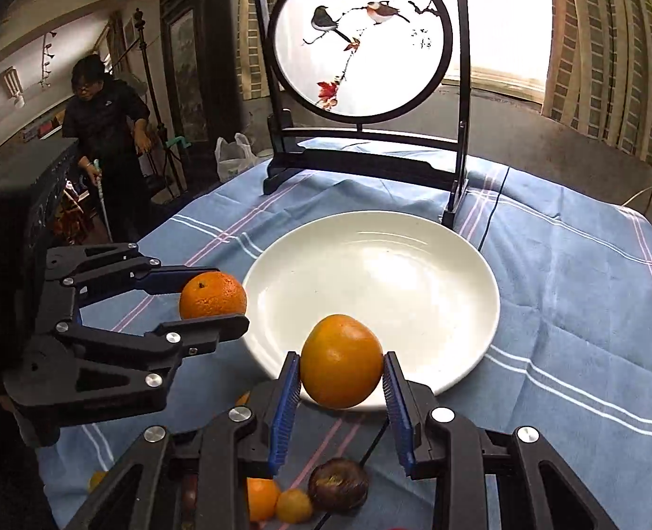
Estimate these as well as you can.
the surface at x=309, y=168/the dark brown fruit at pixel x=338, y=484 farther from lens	The surface at x=309, y=168
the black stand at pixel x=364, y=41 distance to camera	33.7 centimeters
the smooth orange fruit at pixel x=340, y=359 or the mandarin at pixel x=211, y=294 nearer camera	The smooth orange fruit
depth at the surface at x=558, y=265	29.3 centimeters
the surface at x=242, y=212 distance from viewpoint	48.7 centimeters
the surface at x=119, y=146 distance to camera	123.0 centimeters
